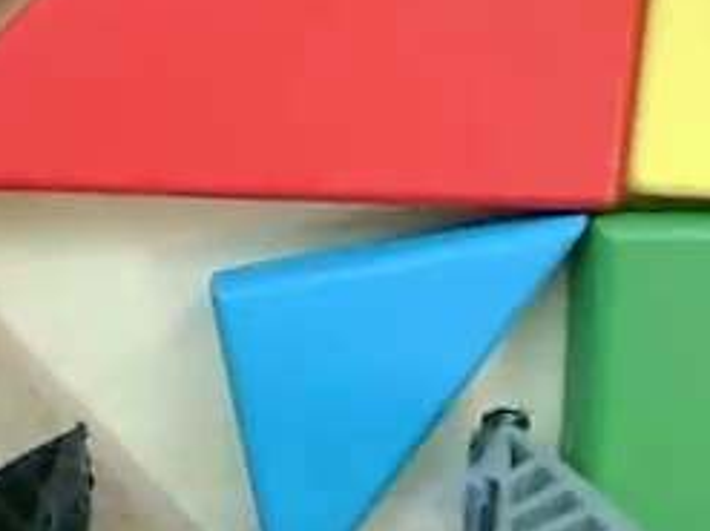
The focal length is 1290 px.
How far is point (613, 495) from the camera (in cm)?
12.0
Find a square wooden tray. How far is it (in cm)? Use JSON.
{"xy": [30, 317], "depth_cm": 12.6}
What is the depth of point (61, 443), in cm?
11.7
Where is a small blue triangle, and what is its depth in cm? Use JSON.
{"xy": [355, 345], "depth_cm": 11.6}
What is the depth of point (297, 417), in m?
0.118
